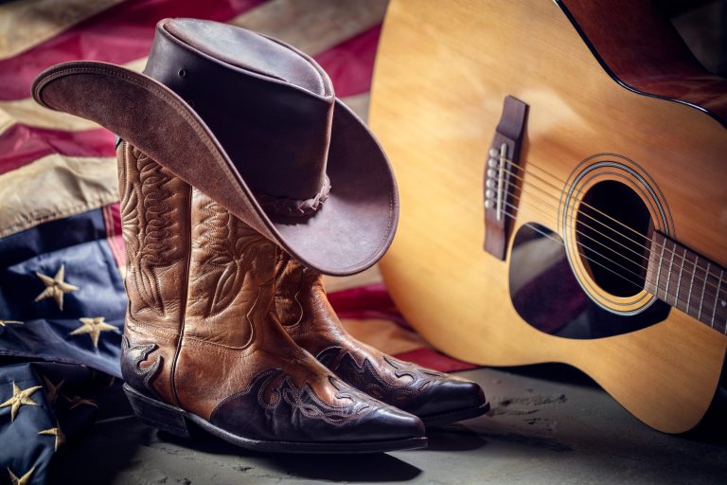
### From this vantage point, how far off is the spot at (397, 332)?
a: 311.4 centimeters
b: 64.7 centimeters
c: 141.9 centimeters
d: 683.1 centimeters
c: 141.9 centimeters

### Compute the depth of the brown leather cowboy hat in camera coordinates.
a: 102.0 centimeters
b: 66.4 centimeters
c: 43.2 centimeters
a: 102.0 centimeters

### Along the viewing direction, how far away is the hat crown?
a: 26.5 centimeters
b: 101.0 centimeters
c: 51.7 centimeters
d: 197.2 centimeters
b: 101.0 centimeters

